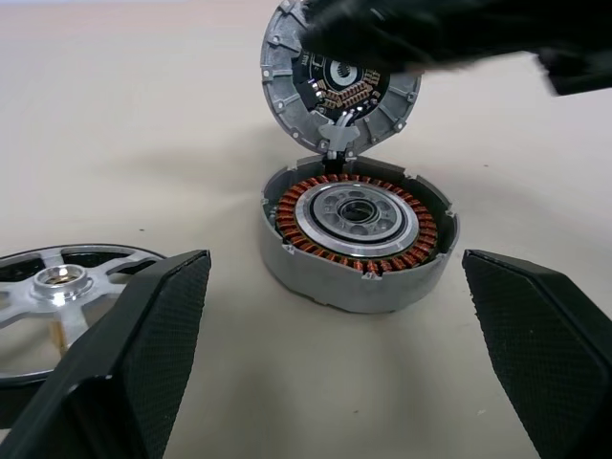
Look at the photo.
Prompt: Need depth of the lid at pixel (335, 77) from the camera.
a) 656 mm
b) 367 mm
c) 205 mm
d) 114 mm
Response: c) 205 mm

Prompt: Estimate the distance from the camera to the motor housing at pixel (356, 234).
a) 118 mm
b) 168 mm
c) 82 mm
Response: b) 168 mm

Prompt: Camera-to-surface at (406, 323) range?
a) 162 mm
b) 90 mm
Response: a) 162 mm

Prompt: Need depth of the surface at (491, 289) from the camera.
a) 91 mm
b) 386 mm
c) 187 mm
Response: a) 91 mm

